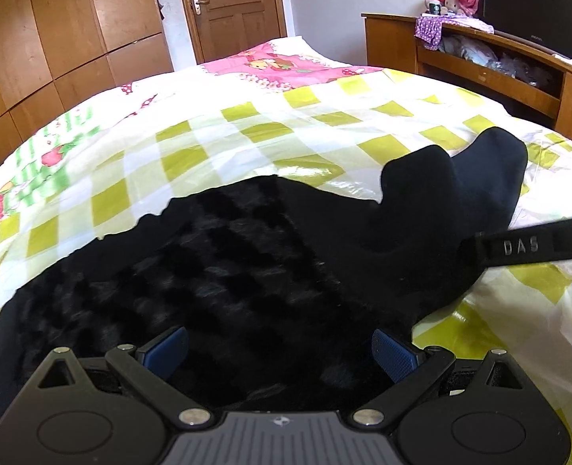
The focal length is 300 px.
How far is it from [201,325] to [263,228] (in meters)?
0.084

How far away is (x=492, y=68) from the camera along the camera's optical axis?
0.696 meters

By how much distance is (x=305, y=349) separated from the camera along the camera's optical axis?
153 mm

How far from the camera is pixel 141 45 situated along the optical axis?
5.036ft

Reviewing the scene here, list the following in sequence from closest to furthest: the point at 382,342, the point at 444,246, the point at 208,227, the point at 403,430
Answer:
the point at 403,430, the point at 382,342, the point at 444,246, the point at 208,227

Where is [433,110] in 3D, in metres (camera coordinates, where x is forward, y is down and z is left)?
(0.411, -0.203, -0.238)

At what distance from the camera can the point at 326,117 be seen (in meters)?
0.397

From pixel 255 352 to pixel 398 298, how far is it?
9.0 cm

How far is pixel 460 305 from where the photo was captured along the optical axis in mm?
168

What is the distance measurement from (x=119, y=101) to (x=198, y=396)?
90.4cm

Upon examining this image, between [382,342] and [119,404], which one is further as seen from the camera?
[382,342]

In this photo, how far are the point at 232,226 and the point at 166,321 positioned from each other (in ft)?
0.289

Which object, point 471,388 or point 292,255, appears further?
point 292,255

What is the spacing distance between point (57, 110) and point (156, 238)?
2066mm

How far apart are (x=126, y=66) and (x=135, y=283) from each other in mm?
2043

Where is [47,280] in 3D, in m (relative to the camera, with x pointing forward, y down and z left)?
(0.222, 0.041, 0.237)

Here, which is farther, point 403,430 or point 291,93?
point 291,93

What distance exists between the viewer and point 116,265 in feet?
0.744

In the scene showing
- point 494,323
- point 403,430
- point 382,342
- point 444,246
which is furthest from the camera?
point 444,246

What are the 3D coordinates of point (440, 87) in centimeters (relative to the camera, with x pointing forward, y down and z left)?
(46.6, -28.6, -29.4)

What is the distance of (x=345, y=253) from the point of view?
19.8 cm

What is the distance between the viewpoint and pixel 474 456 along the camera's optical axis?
3.7 cm

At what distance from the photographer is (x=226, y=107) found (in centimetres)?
44.4
